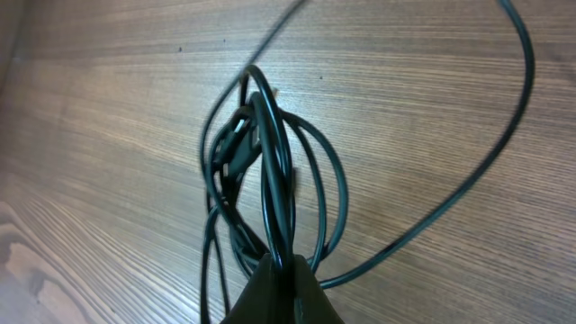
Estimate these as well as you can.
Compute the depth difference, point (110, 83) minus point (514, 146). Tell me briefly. How much farther point (110, 83) is than point (514, 146) from the camera: 23.2 centimetres.
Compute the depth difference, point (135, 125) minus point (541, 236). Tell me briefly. How much farther point (135, 125) is than point (541, 236) from the camera: 20.4 centimetres.
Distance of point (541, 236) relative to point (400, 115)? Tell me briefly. The vector from point (400, 115) to point (541, 236) has a length of 12.6 centimetres.
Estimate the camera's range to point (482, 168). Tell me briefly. Seen from the camera, point (482, 168) lies at a depth of 21.3 centimetres.
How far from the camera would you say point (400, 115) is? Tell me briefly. From the lens, point (400, 115) is about 24.4 centimetres away.
